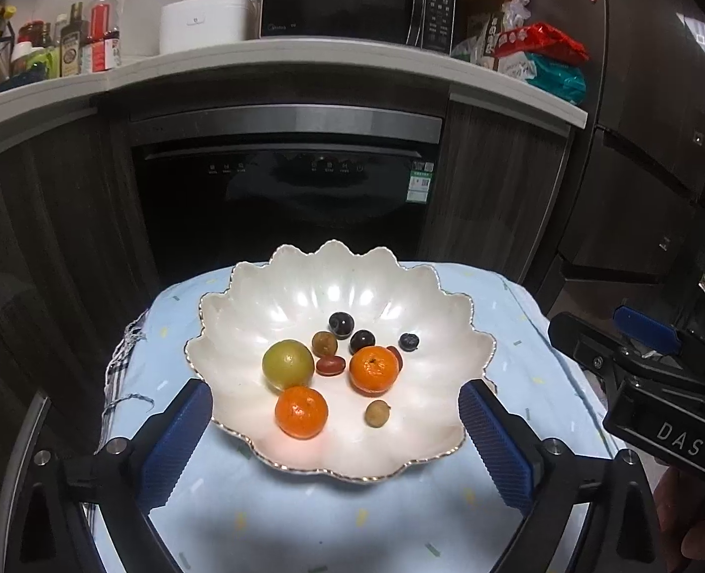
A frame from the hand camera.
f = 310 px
farther from lens, the surface at (x=584, y=270) or the surface at (x=283, y=538)	surface at (x=584, y=270)
farther from lens, the surface at (x=594, y=268) or the surface at (x=309, y=378)	surface at (x=594, y=268)
farther from lens, the surface at (x=229, y=130) or the surface at (x=264, y=381)	surface at (x=229, y=130)
true distance the surface at (x=229, y=130) to the surface at (x=562, y=306) (cm)	82.7
the surface at (x=562, y=306) camera range (cm)	64.4
range the surface at (x=584, y=270) to the surface at (x=594, y=268) (cm)	4.6
the surface at (x=264, y=381)–the surface at (x=283, y=538) distance (cm)	15.0
